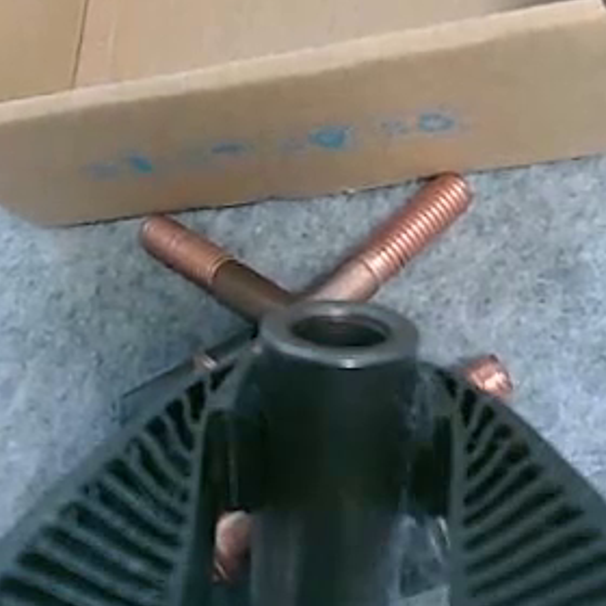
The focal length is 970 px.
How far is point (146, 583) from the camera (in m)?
0.089
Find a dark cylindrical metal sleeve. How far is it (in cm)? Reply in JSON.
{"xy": [332, 377], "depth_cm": 11.0}
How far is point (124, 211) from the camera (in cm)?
23.9
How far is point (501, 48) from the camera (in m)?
0.170
